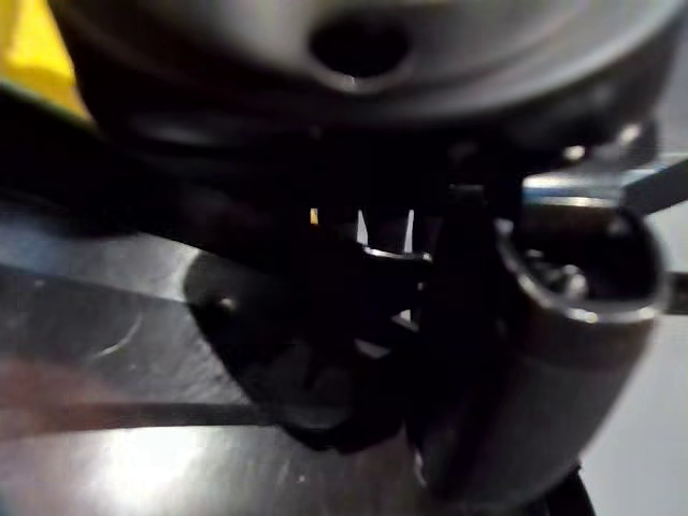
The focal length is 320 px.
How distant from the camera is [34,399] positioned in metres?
0.070

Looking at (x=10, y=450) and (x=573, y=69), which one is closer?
(x=573, y=69)

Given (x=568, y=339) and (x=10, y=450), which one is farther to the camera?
(x=10, y=450)

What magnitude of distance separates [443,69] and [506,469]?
0.211ft

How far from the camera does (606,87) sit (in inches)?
1.69

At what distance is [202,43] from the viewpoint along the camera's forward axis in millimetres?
42

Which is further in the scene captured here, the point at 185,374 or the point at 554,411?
the point at 185,374

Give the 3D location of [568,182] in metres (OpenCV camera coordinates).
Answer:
(0.032, -0.014, 0.048)

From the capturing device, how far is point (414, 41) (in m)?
0.042

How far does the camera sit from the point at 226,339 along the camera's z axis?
88mm

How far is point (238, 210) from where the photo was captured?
9.4 centimetres

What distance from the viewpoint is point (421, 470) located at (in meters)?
0.069

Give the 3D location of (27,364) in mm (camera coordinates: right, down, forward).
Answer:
(-74, 20, 71)

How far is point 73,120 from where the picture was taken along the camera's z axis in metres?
0.072

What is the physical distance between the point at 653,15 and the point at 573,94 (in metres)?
0.011

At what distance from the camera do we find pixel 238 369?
0.292 feet

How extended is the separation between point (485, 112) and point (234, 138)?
38mm

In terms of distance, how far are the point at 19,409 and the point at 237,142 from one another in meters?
0.075

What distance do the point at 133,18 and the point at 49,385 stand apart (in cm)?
7.7

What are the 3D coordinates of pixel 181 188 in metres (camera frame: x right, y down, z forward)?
(-0.048, -0.024, 0.087)

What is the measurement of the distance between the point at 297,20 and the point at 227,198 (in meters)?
0.059
